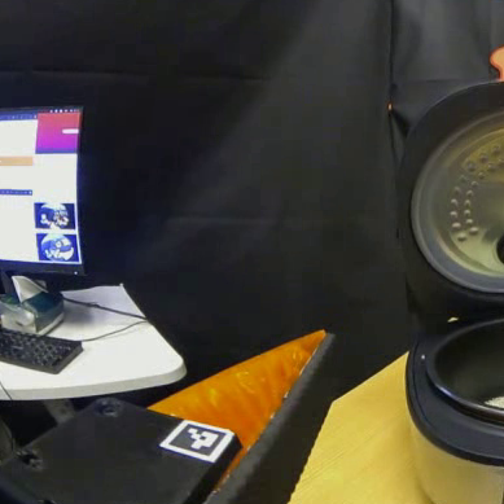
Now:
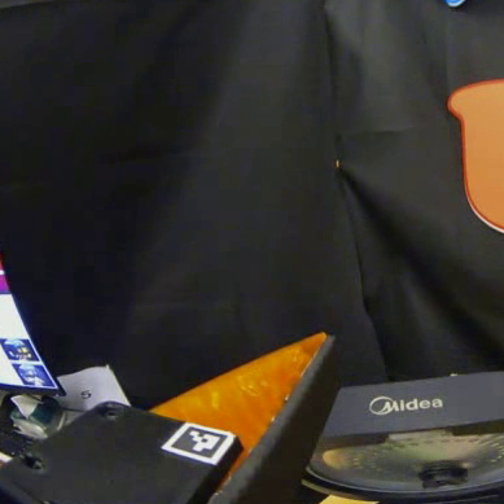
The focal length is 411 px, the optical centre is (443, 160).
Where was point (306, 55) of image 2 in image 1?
[373, 19]
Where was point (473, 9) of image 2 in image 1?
out of view
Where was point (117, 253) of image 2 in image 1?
[181, 147]
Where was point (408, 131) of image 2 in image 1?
[455, 79]
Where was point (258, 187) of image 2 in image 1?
[320, 114]
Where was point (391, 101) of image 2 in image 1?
[441, 59]
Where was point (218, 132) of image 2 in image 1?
[295, 64]
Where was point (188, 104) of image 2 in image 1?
[275, 36]
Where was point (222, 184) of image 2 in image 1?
[290, 106]
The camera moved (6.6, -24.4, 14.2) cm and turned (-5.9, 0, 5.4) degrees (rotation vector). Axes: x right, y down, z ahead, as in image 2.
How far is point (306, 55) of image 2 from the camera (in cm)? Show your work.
Match in image 1: (373, 19)
Lens distortion: too large to triangulate
Estimated depth ≈ 81.8 cm
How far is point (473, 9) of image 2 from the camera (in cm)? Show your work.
Match in image 1: out of view, so can't triangulate
Estimated depth ≈ 70.8 cm
